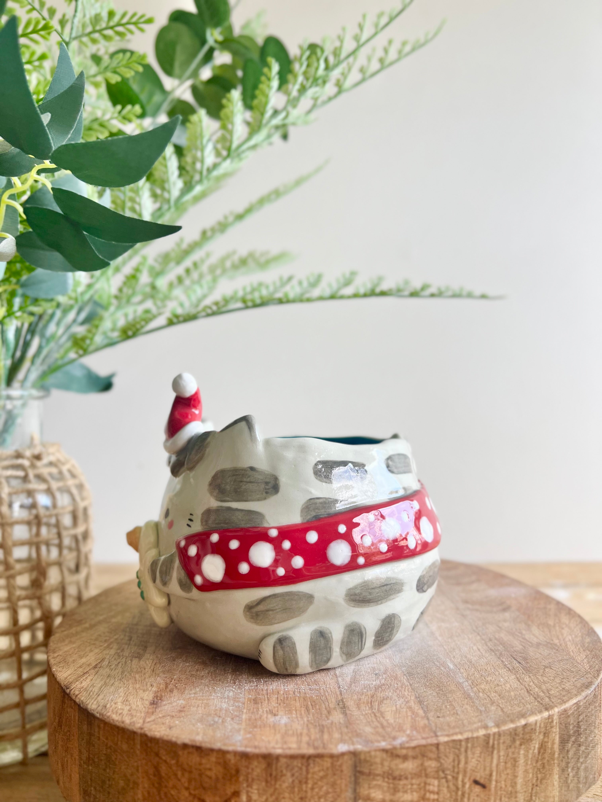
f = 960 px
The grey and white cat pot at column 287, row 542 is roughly 5 inches across.
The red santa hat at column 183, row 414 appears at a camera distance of 17 inches.
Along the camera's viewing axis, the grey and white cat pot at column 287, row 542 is 15 inches out.
